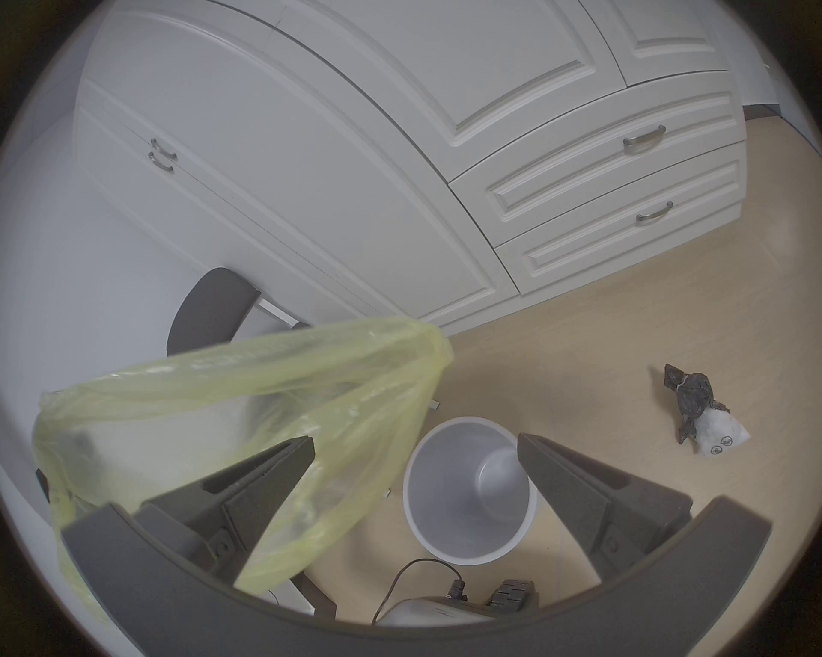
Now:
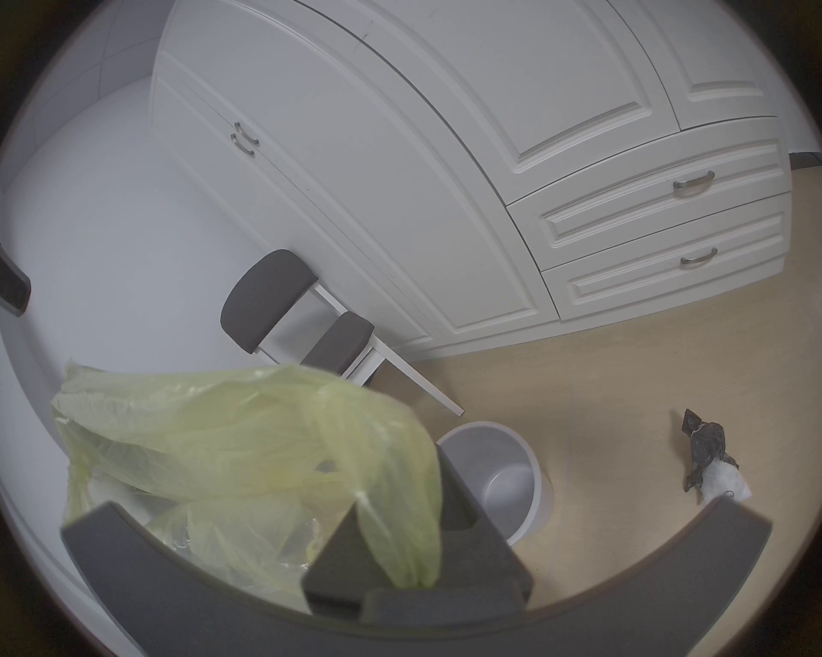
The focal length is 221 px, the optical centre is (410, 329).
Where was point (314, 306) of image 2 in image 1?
[263, 323]
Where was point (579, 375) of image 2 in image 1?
[548, 347]
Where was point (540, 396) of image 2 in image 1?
[513, 375]
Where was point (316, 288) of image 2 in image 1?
[261, 302]
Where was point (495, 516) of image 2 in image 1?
[494, 505]
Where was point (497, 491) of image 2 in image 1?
[490, 478]
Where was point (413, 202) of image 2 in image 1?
[346, 192]
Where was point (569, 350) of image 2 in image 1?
[533, 324]
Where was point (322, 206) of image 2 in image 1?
[250, 213]
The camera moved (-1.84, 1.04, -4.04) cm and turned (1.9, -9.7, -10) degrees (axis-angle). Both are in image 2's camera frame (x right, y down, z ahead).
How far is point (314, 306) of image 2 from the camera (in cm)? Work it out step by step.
Match in image 1: (263, 323)
Lens distortion: too large to triangulate
Estimated depth ≈ 109.3 cm
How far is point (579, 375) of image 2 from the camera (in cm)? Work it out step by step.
Match in image 1: (548, 347)
Lens distortion: too large to triangulate
Estimated depth ≈ 50.1 cm
